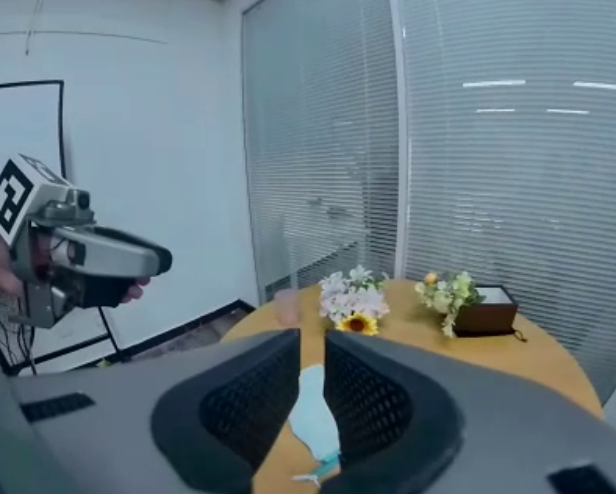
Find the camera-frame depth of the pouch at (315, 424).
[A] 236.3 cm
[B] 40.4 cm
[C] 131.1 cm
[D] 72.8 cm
B
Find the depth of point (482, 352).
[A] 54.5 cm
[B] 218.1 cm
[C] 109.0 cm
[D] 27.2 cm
A
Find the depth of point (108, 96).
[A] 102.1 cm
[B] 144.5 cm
A
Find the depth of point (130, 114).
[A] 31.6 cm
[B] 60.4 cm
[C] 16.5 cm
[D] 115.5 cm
D
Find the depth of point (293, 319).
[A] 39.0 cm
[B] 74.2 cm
B
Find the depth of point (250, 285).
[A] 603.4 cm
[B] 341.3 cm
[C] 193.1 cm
C
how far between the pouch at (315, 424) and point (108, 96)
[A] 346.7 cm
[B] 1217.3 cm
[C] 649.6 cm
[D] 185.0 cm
D
